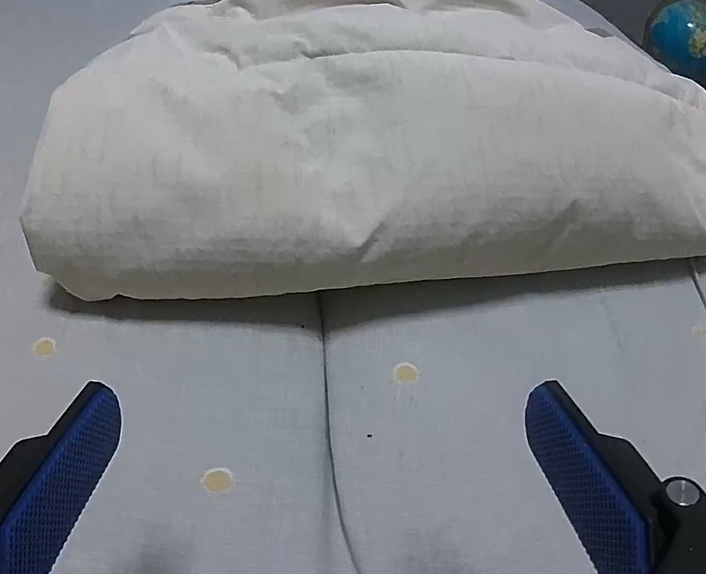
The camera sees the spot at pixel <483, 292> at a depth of 28.6 cm.
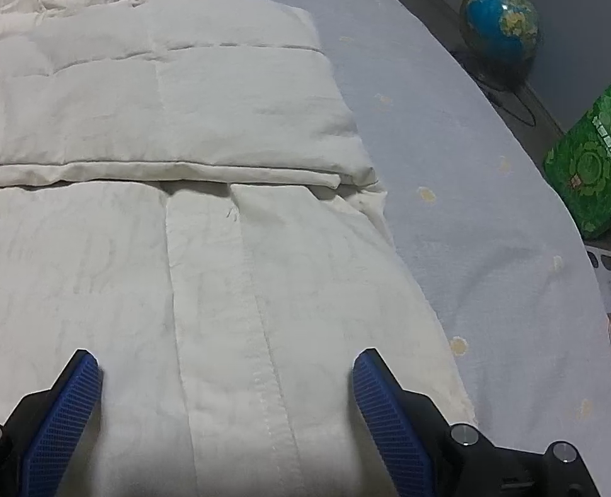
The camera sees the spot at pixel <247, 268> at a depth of 15.9 cm.
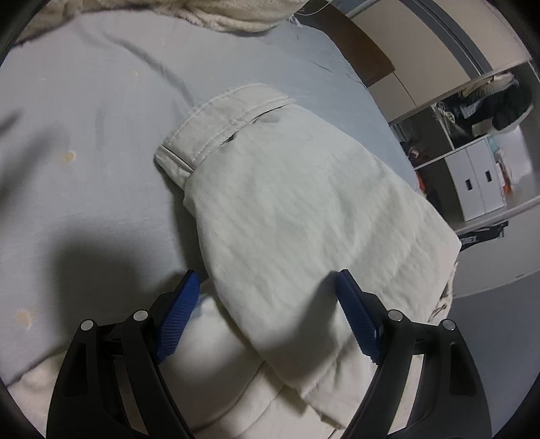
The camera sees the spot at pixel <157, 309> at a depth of 7.5 cm.
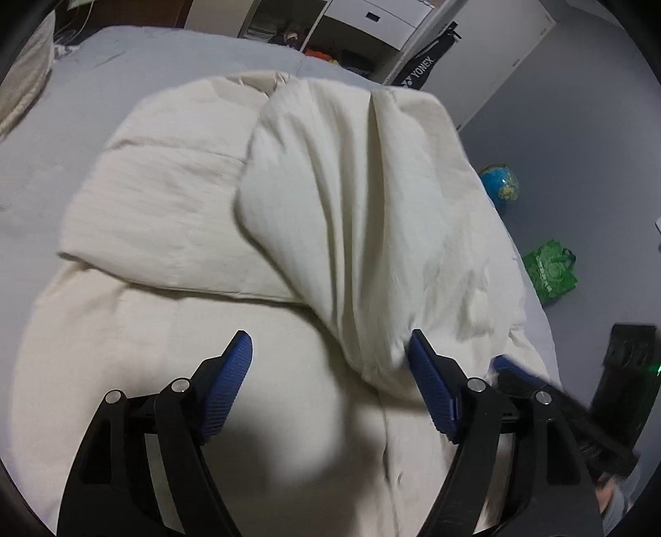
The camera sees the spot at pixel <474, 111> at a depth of 163.2 cm.
